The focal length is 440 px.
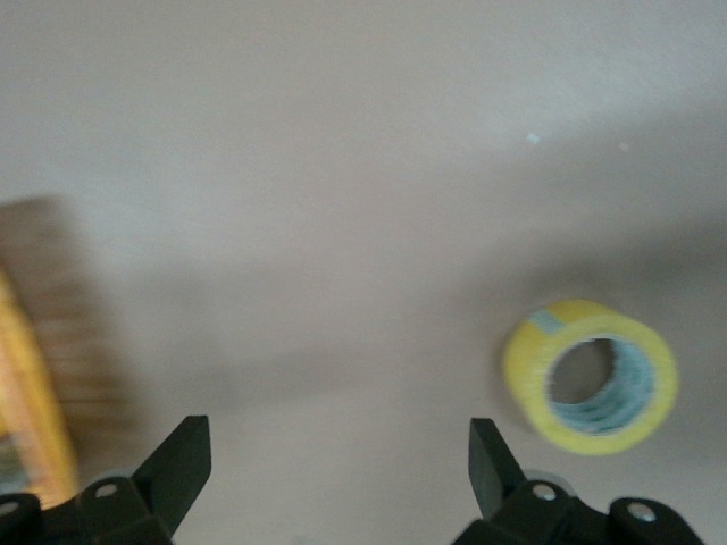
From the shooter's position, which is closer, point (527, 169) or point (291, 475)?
point (527, 169)

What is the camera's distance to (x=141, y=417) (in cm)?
37.7

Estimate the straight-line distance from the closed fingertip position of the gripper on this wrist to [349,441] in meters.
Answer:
0.229

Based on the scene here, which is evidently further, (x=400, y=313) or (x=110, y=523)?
(x=400, y=313)

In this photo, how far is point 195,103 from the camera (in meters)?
0.331

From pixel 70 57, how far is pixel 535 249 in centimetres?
38.2

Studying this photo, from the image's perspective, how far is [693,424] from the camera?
1.207 feet

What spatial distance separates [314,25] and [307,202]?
128mm

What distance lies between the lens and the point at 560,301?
1.141 feet

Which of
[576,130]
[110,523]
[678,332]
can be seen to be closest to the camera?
[110,523]

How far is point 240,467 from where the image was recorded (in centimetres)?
38.6

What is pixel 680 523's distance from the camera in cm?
9.3

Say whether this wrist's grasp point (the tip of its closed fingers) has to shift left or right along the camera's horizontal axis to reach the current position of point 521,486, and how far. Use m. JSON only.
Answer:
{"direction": "right", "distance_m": 0.049}

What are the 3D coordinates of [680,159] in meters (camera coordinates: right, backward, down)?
(0.237, -0.330, -0.089)

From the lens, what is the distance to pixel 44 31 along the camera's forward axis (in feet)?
1.063

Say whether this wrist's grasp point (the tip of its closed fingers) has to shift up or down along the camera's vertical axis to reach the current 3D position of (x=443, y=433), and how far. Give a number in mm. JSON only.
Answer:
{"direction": "down", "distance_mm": 71}

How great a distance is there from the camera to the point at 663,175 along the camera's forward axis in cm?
33.2

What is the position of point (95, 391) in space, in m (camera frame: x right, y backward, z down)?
(-0.231, -0.372, 0.097)

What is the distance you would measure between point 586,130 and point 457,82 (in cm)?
10.4

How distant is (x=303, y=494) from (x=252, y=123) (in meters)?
0.317

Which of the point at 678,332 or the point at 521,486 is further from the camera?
the point at 678,332

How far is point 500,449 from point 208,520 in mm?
368

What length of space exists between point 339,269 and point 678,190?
0.269 m

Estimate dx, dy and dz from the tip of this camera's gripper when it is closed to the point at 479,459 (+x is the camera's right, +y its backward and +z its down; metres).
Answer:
(0.046, 0.027, -0.005)

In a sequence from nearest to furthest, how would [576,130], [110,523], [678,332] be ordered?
[110,523], [576,130], [678,332]

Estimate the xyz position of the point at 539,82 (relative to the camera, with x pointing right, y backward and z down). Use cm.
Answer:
(12.7, -32.3, -14.4)

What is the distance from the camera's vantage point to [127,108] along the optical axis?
13.10 inches
